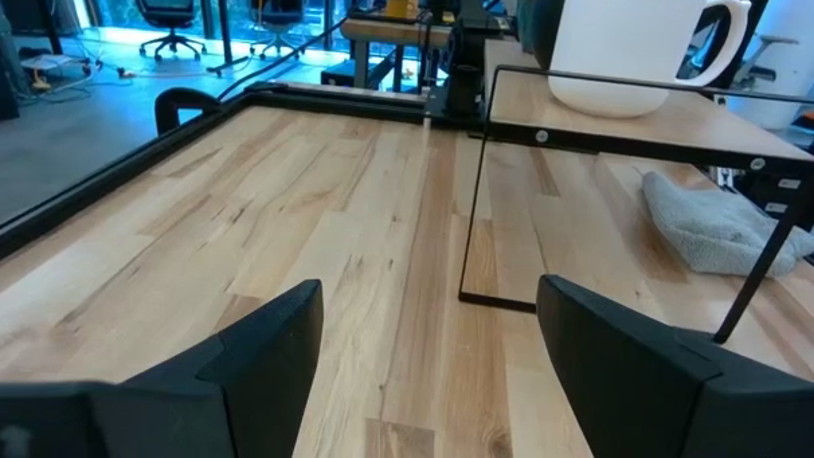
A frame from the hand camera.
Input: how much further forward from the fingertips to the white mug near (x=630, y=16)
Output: about 210 mm
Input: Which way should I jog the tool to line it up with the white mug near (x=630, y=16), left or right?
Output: right
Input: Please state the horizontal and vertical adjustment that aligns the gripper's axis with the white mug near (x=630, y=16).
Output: 145 mm to the right, 84 mm up
